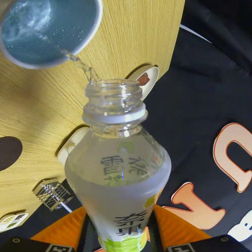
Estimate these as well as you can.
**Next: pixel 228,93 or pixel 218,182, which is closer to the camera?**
That would be pixel 218,182.

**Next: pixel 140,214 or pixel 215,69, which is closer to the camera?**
That would be pixel 140,214.

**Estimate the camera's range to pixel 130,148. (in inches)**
About 3.1in.

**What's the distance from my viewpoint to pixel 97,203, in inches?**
It's roughly 3.0in from the lens.

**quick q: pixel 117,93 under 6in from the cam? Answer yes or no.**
yes

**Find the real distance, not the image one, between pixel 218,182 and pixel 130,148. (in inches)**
Roughly 26.3in in a straight line.

